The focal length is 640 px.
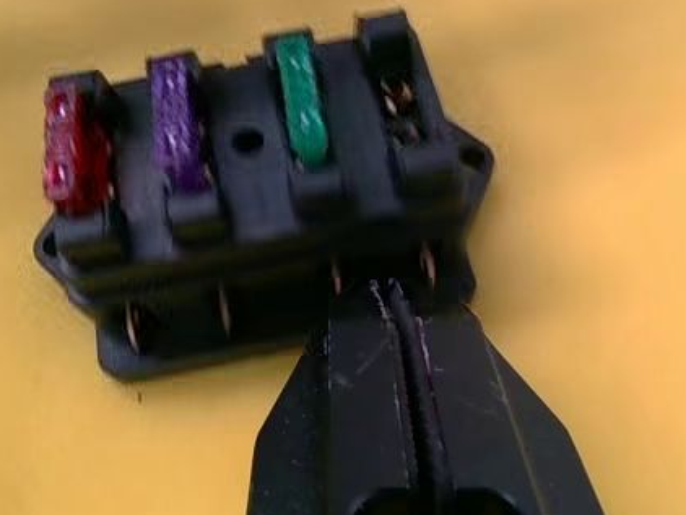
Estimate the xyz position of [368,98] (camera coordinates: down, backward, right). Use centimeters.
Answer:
(-2.6, -10.4, 0.4)

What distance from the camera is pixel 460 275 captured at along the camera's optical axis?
107 millimetres

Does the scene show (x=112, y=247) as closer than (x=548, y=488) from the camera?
No

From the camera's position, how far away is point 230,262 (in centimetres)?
9.6

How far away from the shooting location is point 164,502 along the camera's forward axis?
0.096m

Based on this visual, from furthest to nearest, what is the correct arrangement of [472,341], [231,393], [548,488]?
[231,393] > [472,341] > [548,488]

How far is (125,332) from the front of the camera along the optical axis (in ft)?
0.335

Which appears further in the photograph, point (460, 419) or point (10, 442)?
point (10, 442)

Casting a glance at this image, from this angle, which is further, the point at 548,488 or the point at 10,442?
the point at 10,442

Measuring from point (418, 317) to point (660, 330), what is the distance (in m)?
0.042

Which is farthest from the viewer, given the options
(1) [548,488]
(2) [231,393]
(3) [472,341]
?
(2) [231,393]

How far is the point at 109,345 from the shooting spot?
0.340 ft

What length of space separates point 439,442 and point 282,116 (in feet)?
0.196

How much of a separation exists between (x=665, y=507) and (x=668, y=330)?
27 mm

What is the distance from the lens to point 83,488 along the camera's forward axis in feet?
0.322

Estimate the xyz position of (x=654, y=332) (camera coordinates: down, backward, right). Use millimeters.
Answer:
(12, -101, 49)

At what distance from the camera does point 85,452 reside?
0.101 meters

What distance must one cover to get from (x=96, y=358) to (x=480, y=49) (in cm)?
9.3

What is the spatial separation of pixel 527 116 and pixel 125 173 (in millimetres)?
73

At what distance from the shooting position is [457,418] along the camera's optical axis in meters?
0.066

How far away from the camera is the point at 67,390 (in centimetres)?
10.5

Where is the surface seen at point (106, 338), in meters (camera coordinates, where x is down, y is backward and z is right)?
(0.013, -0.104, -0.039)

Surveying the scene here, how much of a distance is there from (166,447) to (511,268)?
0.063 m
